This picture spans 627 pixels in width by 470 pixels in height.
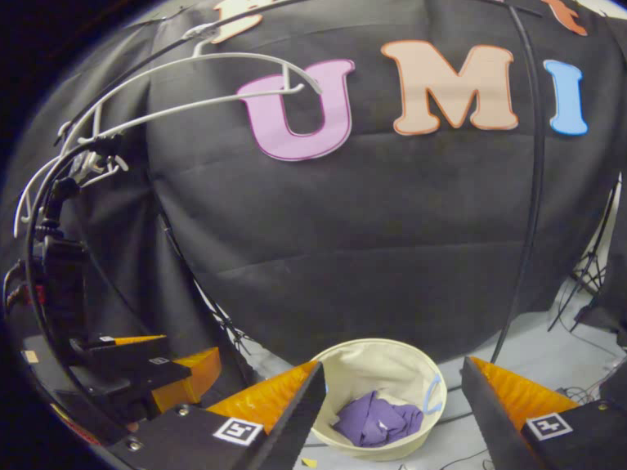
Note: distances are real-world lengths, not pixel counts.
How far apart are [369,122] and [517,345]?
4.327 feet

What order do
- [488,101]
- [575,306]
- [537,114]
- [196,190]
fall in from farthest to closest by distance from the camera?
[575,306] → [196,190] → [488,101] → [537,114]

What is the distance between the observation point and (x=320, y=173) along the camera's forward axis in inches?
26.17

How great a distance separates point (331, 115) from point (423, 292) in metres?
0.651

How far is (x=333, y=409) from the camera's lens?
0.691m

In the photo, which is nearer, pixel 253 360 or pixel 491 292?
pixel 491 292

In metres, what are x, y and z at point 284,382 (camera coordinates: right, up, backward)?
(-0.022, -0.088, -0.121)

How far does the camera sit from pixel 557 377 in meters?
0.604

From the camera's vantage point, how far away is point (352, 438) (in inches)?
23.07

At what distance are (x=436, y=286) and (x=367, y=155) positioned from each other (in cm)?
50.1

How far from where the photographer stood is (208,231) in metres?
0.731

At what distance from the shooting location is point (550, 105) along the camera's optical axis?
1.324 feet

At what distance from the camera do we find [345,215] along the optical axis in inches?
27.31

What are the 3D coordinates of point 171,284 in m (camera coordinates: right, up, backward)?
(-0.446, -0.147, -0.700)

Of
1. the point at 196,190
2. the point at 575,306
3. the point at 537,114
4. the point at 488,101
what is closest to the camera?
the point at 537,114

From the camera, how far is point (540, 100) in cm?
22.2

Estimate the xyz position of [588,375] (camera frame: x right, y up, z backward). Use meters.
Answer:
(1.207, -0.736, -0.500)

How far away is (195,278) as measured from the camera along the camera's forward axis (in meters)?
0.812

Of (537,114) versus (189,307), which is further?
(189,307)

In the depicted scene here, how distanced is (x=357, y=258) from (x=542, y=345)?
113.4 centimetres

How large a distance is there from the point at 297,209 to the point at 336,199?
109mm

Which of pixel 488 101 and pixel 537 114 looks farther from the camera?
pixel 488 101

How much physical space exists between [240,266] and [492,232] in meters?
0.755
